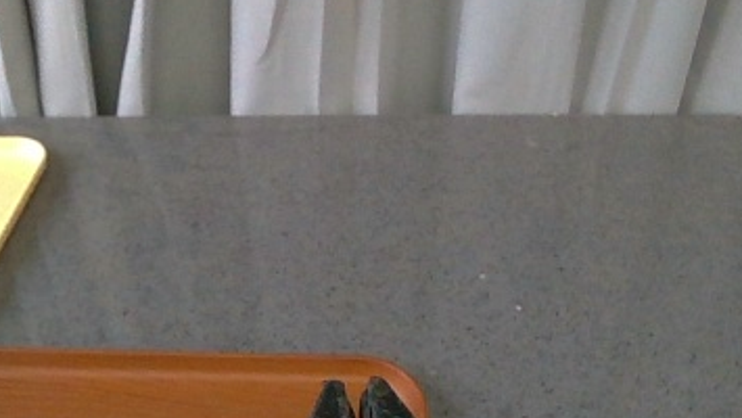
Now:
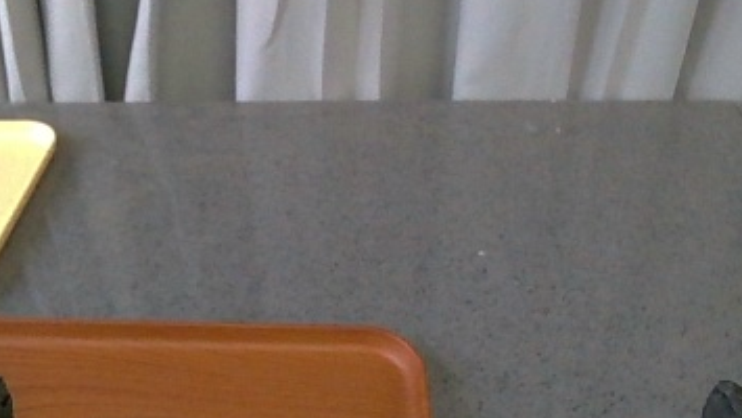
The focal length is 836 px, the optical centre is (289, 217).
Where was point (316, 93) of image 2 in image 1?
[313, 107]
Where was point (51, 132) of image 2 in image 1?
[41, 149]
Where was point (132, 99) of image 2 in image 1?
[125, 113]
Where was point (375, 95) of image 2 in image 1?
[372, 109]
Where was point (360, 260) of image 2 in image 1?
[358, 283]
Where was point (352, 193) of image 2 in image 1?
[349, 212]
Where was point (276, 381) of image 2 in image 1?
[272, 414]
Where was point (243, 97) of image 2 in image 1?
[238, 111]
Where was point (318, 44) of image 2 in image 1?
[315, 58]
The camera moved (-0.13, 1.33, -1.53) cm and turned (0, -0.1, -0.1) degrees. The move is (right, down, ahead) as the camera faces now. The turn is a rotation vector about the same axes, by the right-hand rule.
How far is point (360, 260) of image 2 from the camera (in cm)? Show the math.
In image 1: (358, 283)
Lens distortion: small
Without the rotation = (358, 283) rotated by (0, 0.1, 0.1) degrees = (359, 283)
Disparity in y = 283 - 260 = 23 px
Pixels from centre = 283 - 217 = 66 px
Depth = (focal length * move down - pixels from centre * move ahead) / disparity = (836 * 1.33 - 66 * (-1.53)) / 23 = (1111.88 - (-100.98)) / 23 = 1212.86 / 23 = 52.7 cm
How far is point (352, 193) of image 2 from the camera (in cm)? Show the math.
In image 1: (349, 212)
Lens distortion: small
Without the rotation = (349, 212) rotated by (0, 0.1, 0.1) degrees = (350, 212)
Disparity in y = 212 - 193 = 19 px
Pixels from centre = 212 - 217 = -5 px
Depth = (focal length * move down - pixels from centre * move ahead) / disparity = (836 * 1.33 - (-5) * (-1.53)) / 19 = (1111.88 - 7.65) / 19 = 1104.23 / 19 = 58.1 cm
